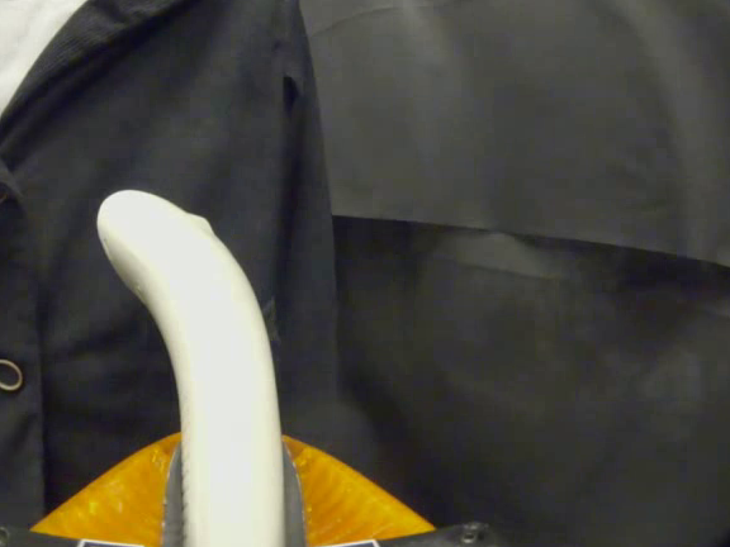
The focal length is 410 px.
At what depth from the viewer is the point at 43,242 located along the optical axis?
0.187 metres

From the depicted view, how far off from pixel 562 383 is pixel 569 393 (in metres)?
0.016

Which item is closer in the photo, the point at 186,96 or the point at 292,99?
the point at 186,96

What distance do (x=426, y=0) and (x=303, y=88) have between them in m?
0.333

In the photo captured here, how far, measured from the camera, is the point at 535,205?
1.325 feet

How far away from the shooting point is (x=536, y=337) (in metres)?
0.413

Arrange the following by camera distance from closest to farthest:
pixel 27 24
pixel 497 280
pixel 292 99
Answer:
1. pixel 27 24
2. pixel 292 99
3. pixel 497 280

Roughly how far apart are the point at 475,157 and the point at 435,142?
2.51 inches

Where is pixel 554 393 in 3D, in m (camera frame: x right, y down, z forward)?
(0.217, 0.142, 0.393)

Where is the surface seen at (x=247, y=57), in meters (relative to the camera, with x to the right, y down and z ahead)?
(-0.077, -0.192, 0.264)

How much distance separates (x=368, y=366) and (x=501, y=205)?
0.323m

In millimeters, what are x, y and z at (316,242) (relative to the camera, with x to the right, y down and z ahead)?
(-42, -31, 354)

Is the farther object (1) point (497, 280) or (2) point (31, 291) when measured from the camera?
(1) point (497, 280)

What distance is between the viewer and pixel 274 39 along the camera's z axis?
0.287m

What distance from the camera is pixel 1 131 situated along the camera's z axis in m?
0.154

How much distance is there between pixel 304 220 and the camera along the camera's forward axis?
0.340 meters

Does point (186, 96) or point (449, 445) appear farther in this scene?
point (449, 445)

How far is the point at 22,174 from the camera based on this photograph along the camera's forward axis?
170mm

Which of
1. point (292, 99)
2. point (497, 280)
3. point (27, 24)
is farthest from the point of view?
point (497, 280)

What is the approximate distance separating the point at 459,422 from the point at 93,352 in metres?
0.430

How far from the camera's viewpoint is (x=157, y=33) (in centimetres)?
21.0

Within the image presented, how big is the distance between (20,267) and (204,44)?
0.221 meters

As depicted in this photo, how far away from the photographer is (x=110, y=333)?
21.1 cm
